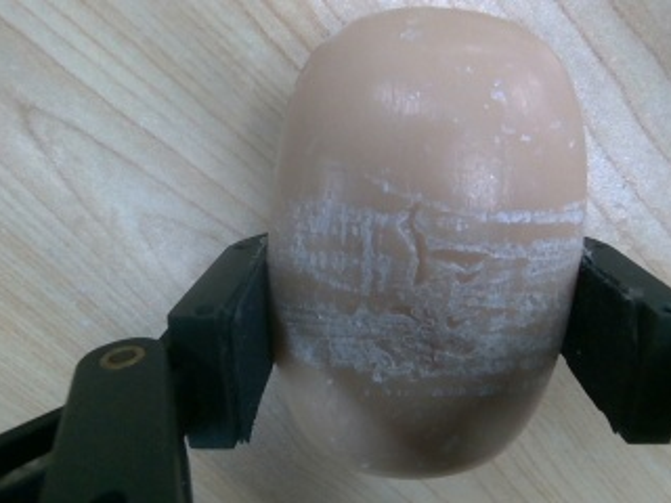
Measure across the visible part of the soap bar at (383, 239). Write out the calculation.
Actual size ≈ 4.8 cm
Opposite edges: (269, 230), (580, 256)
Apparent size = sqrt((580 - 269)^2 + (256 - 230)^2) = 312 px
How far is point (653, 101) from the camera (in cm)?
8.8
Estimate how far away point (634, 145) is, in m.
0.090
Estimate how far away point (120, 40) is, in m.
0.088
